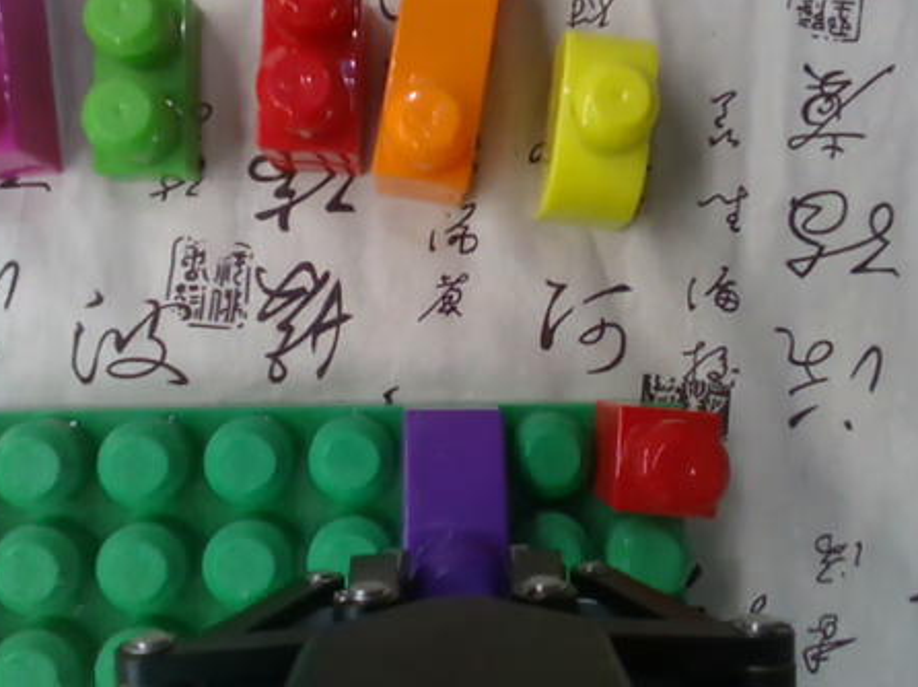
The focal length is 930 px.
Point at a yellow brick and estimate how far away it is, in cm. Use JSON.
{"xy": [604, 73], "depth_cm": 28.1}
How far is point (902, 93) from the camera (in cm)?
34.4
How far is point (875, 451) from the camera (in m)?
0.335
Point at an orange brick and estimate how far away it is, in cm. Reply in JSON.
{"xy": [420, 149], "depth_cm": 27.9}
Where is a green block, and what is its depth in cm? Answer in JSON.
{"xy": [138, 17], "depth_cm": 29.1}
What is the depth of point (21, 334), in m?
0.320
